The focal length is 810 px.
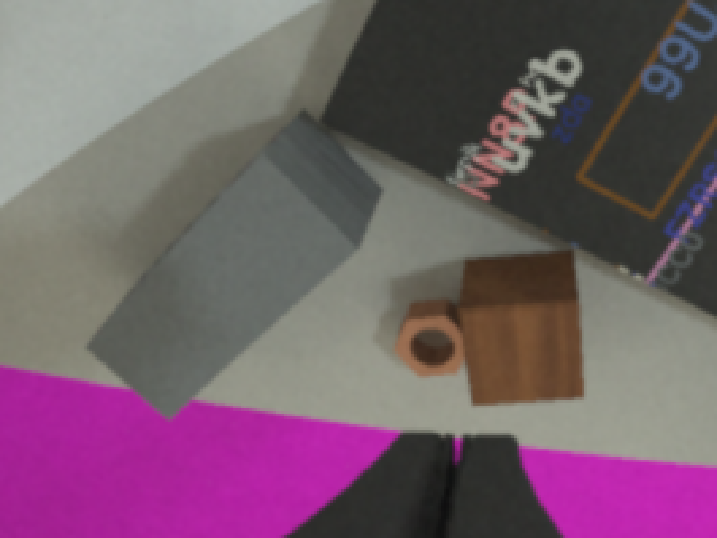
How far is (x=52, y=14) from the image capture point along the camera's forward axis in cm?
21.1

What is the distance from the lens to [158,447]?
1444 millimetres

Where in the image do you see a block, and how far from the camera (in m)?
[239, 266], 0.193 m

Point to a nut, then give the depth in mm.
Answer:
(426,352), 234 mm

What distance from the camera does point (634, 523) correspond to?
1346 mm

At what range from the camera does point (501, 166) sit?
0.189 metres

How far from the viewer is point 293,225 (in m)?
0.186

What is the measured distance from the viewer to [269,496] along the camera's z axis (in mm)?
1452

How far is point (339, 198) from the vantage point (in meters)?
0.194

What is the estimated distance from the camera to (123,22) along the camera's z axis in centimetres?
20.9

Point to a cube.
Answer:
(520, 328)
